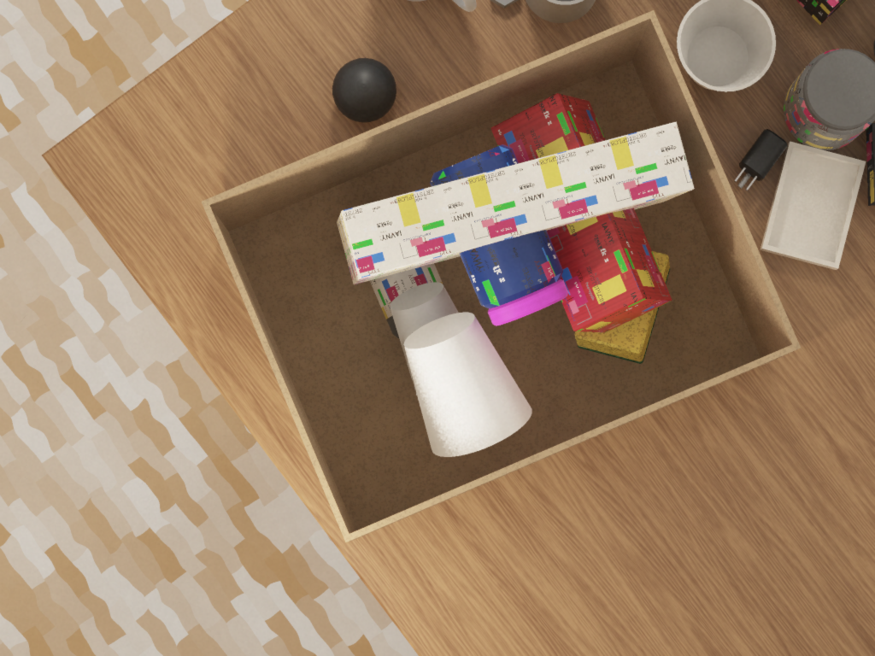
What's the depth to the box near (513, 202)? roughly 7.6 feet
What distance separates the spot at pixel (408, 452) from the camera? roughly 8.3 feet
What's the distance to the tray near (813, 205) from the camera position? roughly 8.3 feet
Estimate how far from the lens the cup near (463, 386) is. roughly 7.7 feet
